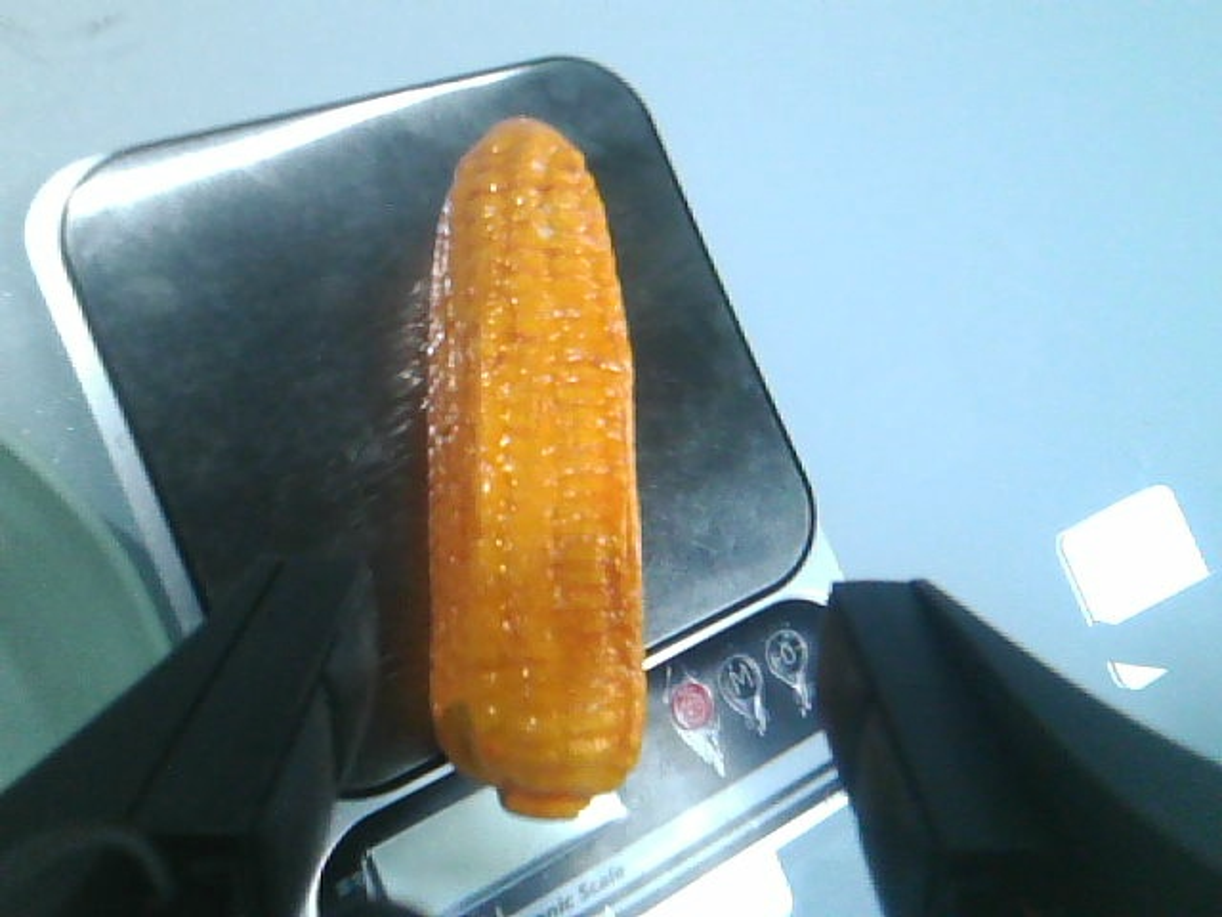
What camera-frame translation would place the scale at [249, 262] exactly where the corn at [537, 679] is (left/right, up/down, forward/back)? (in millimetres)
right 64 millimeters, then down 77 millimeters, then back 37 millimeters
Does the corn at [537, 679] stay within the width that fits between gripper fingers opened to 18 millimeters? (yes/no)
no
